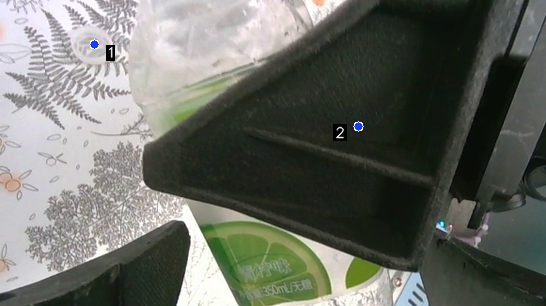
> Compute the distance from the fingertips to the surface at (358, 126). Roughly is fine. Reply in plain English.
I estimate 70 millimeters.
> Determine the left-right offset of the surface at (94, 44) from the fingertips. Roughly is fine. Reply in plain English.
Close to 189 millimeters left.
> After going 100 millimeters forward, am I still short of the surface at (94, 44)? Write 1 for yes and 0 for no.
1
